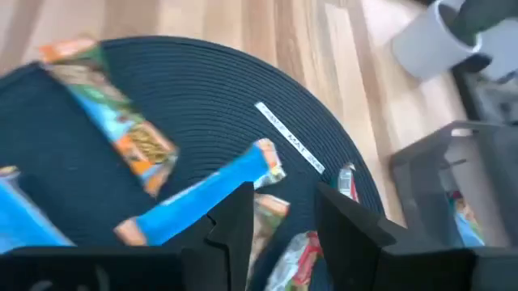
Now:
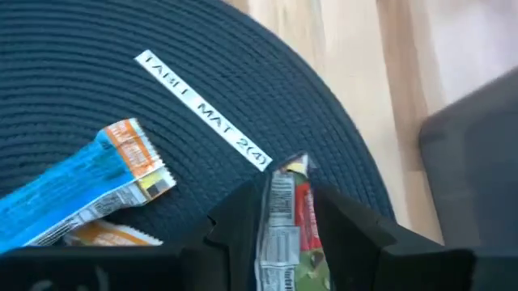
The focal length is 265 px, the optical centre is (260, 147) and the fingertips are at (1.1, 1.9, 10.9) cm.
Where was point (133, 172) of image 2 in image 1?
[270, 166]
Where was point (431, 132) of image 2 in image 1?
[397, 161]
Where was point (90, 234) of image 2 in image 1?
[254, 197]
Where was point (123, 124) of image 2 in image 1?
[264, 140]
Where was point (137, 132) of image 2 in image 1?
[271, 145]
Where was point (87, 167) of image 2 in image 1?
[253, 161]
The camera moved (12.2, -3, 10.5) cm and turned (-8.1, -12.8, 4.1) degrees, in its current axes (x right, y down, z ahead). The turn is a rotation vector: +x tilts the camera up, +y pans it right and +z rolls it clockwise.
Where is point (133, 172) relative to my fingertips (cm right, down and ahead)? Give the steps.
In image 1: (270, 166)
Lens distortion: small
With the camera's turn undone = (270, 166) rotated by (8.1, 12.8, -4.1) degrees = (331, 125)
Disparity in x = 331 − 133 = 198 px
Pixels from centre = 331 − 260 = 71 px
Depth = (focal length × move right − pixels from centre × move ahead) / disparity = (265 × 12.2 − 71 × 10.5) / 198 = (3233 − 745.5) / 198 = 2487.5 / 198 = 12.6 cm
Right of the camera = (x − centre x) × depth / focal length = (133 − 260) × 12.6 / 265 = -6.0 cm
Down from the camera = (y − centre y) × depth / focal length = (172 − 147) × 12.6 / 265 = 1.2 cm
From the fingertips = (right, down, depth) − fingertips = (-6.0, 1.2, 12.6) − (1.1, 1.9, 10.9) = (-7.1, -0.7, 1.7) cm
Would closing now pinch that exact spot? no
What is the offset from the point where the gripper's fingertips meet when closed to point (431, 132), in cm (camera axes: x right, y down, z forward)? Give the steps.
In image 1: (397, 161)
Lens distortion: small
With the camera's turn undone = (397, 161) rotated by (8.1, 12.8, -4.1) degrees = (484, 109)
Disparity in x = 484 − 431 = 53 px
Pixels from centre = 484 − 260 = 224 px
Depth = (focal length × move right − pixels from centre × move ahead) / disparity = (265 × 12.2 − 224 × 10.5) / 53 = (3233 − 2352) / 53 = 881 / 53 = 16.6 cm
Right of the camera ≈ 10.9 cm
Down from the camera ≈ -0.9 cm
From the fingertips = (right, down, depth) − fingertips = (10.9, -0.9, 16.6) − (1.1, 1.9, 10.9) = (9.8, -2.8, 5.7) cm
Would closing now pinch that exact spot? no
